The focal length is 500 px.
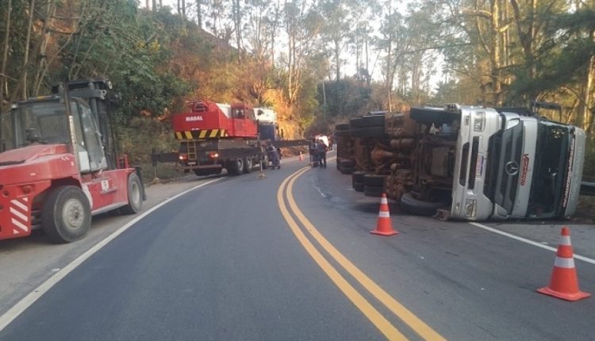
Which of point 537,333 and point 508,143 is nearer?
point 537,333

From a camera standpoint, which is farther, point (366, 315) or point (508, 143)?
point (508, 143)

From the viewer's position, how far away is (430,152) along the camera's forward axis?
35.1 ft

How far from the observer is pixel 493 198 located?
9.20m

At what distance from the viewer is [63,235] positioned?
836cm

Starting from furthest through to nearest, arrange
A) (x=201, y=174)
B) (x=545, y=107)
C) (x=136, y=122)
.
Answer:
(x=136, y=122) > (x=201, y=174) > (x=545, y=107)

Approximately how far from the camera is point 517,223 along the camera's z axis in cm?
952

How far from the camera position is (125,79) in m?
23.6

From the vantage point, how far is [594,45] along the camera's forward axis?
12359 millimetres

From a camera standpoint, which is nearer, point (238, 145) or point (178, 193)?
point (178, 193)

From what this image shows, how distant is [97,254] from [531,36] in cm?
1684

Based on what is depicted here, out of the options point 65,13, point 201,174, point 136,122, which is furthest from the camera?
point 136,122

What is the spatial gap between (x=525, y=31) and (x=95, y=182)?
1676 centimetres

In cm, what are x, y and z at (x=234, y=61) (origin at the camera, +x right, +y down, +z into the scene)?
(-540, -933, 4319)

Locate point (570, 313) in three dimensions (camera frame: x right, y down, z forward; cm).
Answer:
(254, 133, 469)

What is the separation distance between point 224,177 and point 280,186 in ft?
21.4

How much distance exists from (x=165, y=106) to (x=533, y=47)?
18.4 metres

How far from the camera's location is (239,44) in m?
47.0

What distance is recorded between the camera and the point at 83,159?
9578 mm

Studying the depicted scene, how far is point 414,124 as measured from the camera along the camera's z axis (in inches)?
453

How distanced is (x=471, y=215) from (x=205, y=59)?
28.3m

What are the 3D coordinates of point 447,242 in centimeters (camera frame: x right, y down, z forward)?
(231, 111, 779)

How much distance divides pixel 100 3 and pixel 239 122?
31.9 ft
